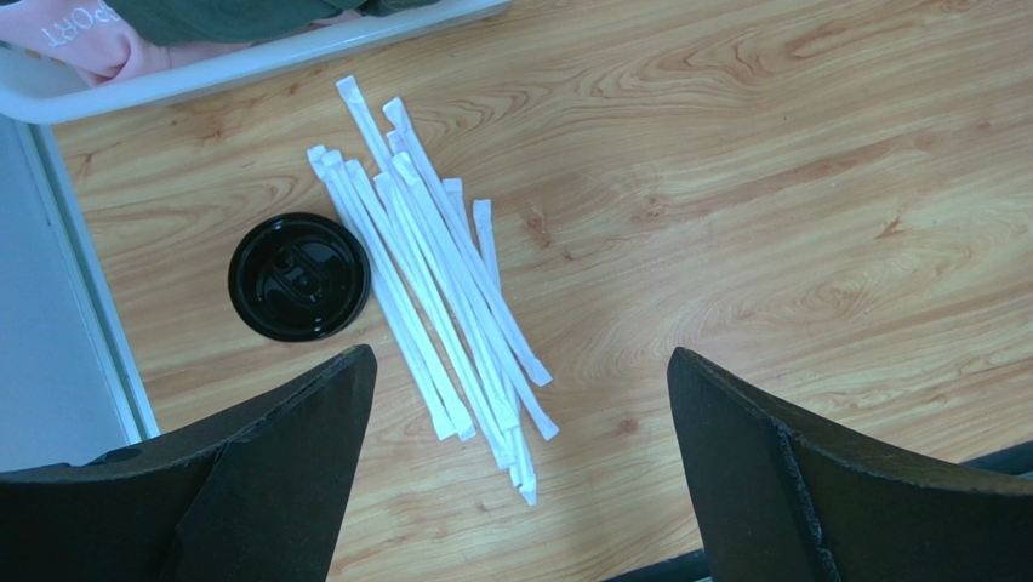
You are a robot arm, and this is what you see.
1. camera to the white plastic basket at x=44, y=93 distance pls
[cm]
The camera is 28.9 cm from the white plastic basket at x=44, y=93.
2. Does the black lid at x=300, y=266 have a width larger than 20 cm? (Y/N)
N.
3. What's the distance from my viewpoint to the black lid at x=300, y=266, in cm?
Roughly 37.5 cm from the viewpoint.
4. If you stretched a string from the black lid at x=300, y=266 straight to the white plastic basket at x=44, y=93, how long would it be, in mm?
164 mm
